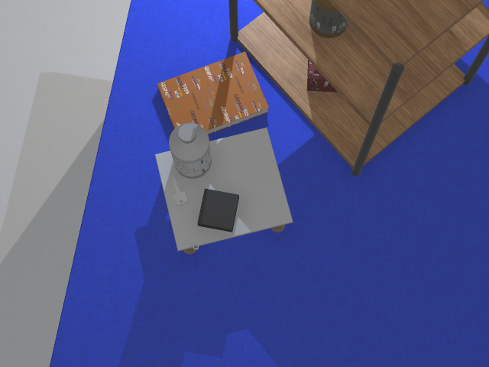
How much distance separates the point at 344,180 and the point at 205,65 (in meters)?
0.362

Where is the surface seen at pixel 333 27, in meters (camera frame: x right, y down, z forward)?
(0.147, -0.257, 1.498)

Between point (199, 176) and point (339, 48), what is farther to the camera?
point (199, 176)

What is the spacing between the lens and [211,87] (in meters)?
1.770

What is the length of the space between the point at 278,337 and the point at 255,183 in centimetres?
28.6

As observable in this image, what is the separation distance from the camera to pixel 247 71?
1.779 metres

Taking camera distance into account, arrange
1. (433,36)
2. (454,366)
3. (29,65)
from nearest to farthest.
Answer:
(433,36) < (454,366) < (29,65)

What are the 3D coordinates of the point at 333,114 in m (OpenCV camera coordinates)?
(0.173, -0.134, 1.765)

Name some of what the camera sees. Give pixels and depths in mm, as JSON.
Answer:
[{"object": "box", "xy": [218, 210], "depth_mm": 1623}]

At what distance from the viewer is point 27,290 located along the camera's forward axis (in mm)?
2629

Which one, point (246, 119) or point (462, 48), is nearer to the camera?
point (462, 48)

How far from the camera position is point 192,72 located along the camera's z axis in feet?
5.837

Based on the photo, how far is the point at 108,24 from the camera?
2856 millimetres

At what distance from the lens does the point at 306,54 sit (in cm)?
153.4

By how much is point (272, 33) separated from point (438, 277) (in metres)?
0.577

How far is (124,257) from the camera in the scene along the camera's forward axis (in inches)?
67.17

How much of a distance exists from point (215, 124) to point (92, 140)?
1.082m

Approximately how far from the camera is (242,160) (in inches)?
65.74
